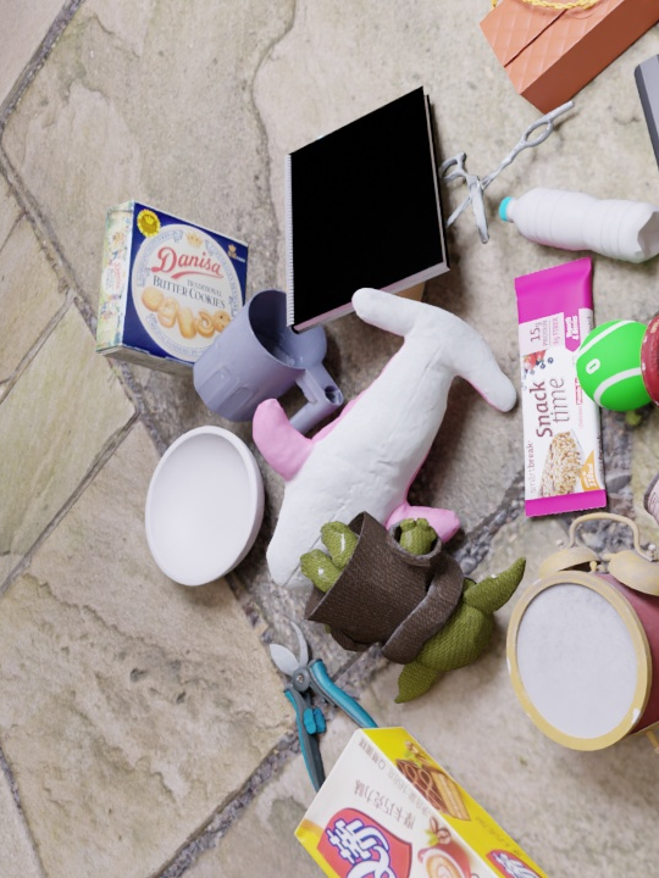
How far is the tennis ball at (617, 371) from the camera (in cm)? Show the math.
Edge pixels: (618, 319), (618, 411)
Real size across the view: about 6.6 cm
Size in pixels = 411 - 319 = 92 px
Focal length: about 1120 px
Depth = focal length * real size / size in pixels = 1120 * 6.6 / 92 = 80.3 cm
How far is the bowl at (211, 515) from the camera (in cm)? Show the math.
Edge pixels: (201, 426), (201, 586)
Real size across the view: about 15.1 cm
Size in pixels = 586 - 426 = 160 px
Depth = focal length * real size / size in pixels = 1120 * 15.1 / 160 = 105.7 cm
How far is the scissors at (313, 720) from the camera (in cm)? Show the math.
Edge pixels: (289, 620), (375, 727)
Real size across the view: about 11.7 cm
Size in pixels = sqrt((375 - 289)^2 + (727 - 620)^2) = 137 px
Depth = focal length * real size / size in pixels = 1120 * 11.7 / 137 = 95.6 cm
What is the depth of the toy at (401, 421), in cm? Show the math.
Edge pixels: (471, 326), (272, 580)
Real size across the view: about 26.8 cm
Size in pixels = sqrt((471 - 272)^2 + (580 - 326)^2) = 323 px
Depth = focal length * real size / size in pixels = 1120 * 26.8 / 323 = 92.9 cm
